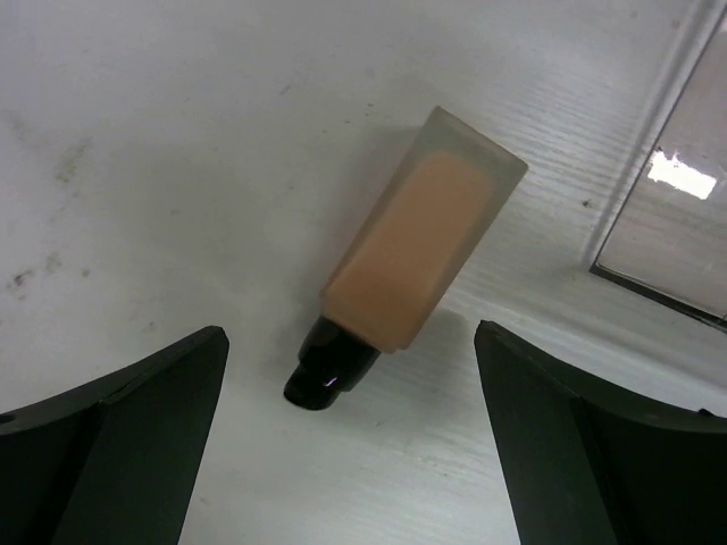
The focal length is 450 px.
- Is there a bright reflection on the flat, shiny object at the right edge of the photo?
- Yes, there is a bright white reflection on it.
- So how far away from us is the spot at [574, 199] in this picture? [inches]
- Approximately 6.0 inches
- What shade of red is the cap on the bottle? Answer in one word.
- Black
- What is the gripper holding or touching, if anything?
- The gripper doesn't appear to be holding or touching anything.
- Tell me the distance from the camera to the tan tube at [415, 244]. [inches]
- Approximately 5.1 inches
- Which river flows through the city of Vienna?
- The Danube
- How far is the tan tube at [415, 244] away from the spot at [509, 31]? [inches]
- Approximately 3.2 inches
